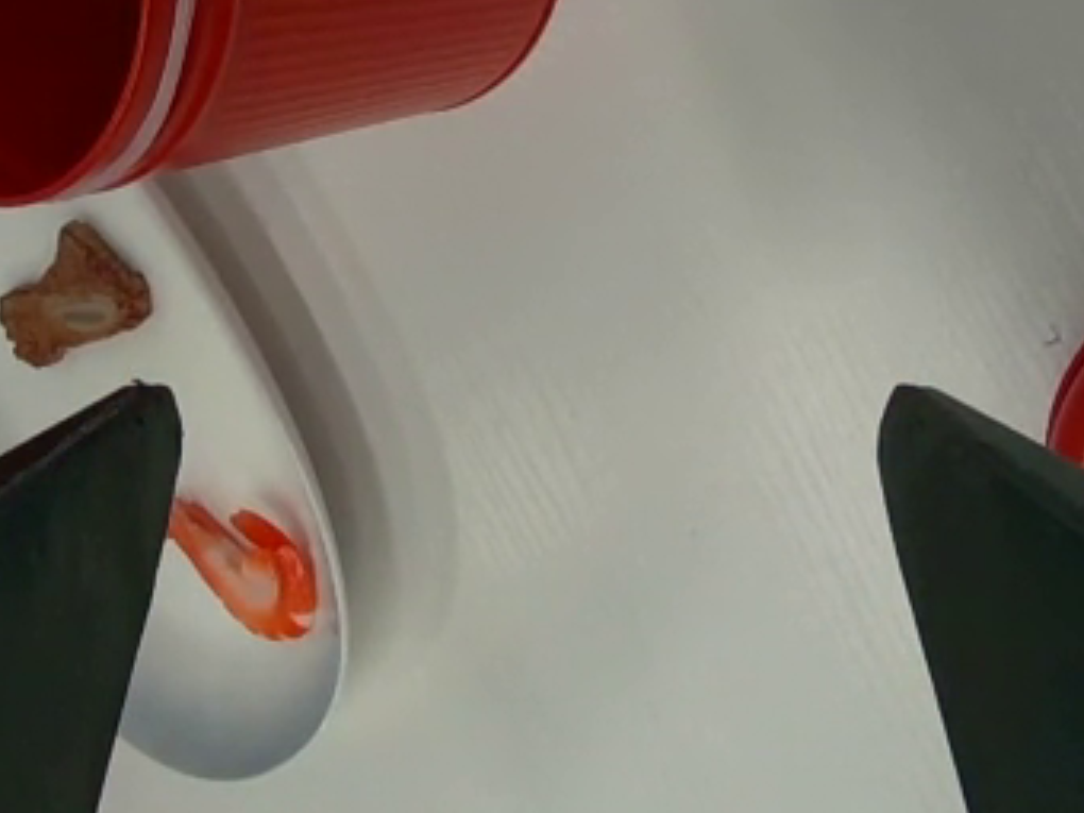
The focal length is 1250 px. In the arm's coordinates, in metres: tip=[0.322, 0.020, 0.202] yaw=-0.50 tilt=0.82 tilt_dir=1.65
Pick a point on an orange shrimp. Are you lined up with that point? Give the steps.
Orange shrimp: pixel (253, 565)
Where the gripper would land if it went straight down: (921, 191)
Offset right in the picture ≈ -0.217 m
Offset up in the picture ≈ -0.147 m
Picture right, in the arm's axes = (cos(yaw), sin(yaw)) = (cos(-0.50), sin(-0.50)) = (0.878, -0.479)
Picture up, in the arm's axes = (-sin(yaw), cos(yaw)) = (0.479, 0.878)
Move = offset right × picture right + offset up × picture up = -0.217 × (0.878, -0.479) + (-0.147) × (0.479, 0.878) = (-0.261, -0.025) m
New position = tip + move = (0.322, 0.020) + (-0.261, -0.025) = (0.061, -0.005) m
Distance to move = √((-0.261)² + (-0.025)²) = 0.262 m
Lined up (within 0.02 m)? 0.262 ≥ 0.02, so no
